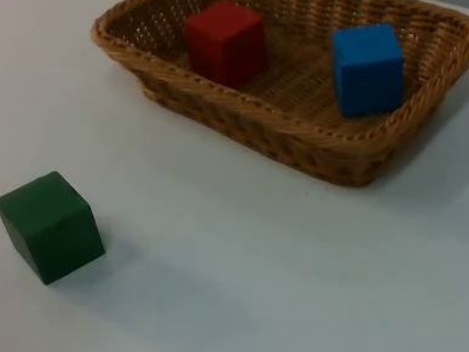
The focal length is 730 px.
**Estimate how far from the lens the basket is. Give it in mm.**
~530mm

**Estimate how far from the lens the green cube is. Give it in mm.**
~494mm

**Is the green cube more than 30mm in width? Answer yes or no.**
Yes

